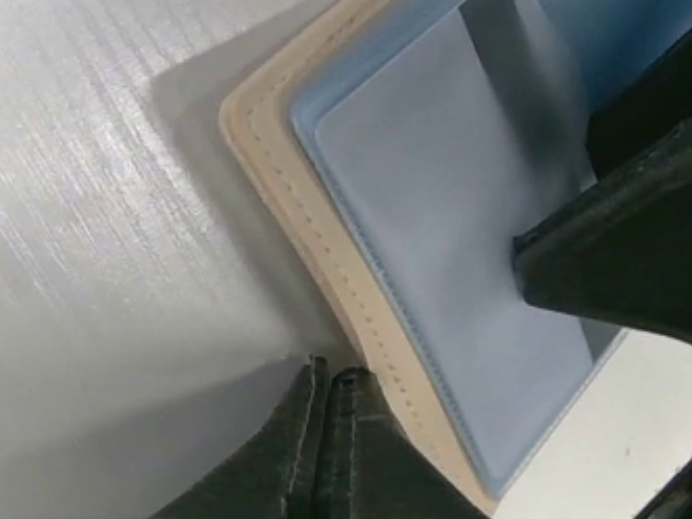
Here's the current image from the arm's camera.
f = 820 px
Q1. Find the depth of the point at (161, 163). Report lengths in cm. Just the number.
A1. 13

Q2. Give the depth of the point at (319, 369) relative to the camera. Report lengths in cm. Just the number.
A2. 14

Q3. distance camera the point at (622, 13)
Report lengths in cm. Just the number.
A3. 15

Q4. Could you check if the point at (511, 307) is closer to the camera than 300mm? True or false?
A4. True

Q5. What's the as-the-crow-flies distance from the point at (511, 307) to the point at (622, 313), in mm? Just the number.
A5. 22

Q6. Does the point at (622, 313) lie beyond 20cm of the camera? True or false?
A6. False

